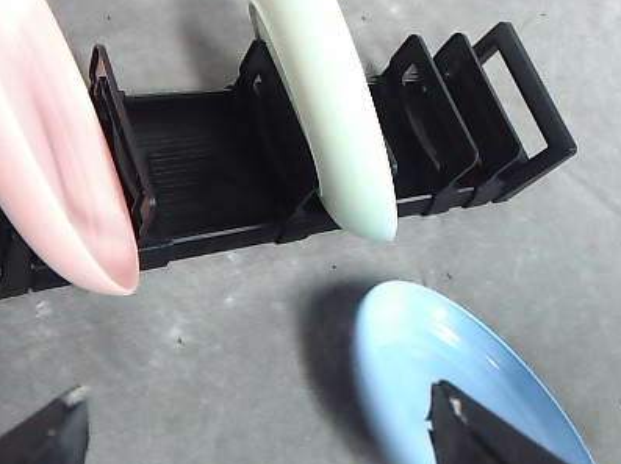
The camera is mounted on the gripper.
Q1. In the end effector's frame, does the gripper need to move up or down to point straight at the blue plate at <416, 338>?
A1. Move the gripper down.

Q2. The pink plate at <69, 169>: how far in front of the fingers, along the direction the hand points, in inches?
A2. Roughly 10.8 in ahead of the tips.

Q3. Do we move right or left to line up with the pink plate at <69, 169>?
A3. Left, as far as I can tell.

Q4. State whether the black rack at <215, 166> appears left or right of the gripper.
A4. Left, judging by the image.

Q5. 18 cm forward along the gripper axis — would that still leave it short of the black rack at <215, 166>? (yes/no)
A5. Yes

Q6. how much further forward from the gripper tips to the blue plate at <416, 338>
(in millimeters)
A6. 325 mm or so.

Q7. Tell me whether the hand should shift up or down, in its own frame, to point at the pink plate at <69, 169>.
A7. Go down.

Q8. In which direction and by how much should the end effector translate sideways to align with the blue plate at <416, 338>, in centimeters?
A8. Just about 10.6 cm right.

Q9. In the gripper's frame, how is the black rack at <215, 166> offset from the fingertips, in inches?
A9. It's 1.3 in left, 2.1 in down and 14.4 in forward in the gripper's frame.

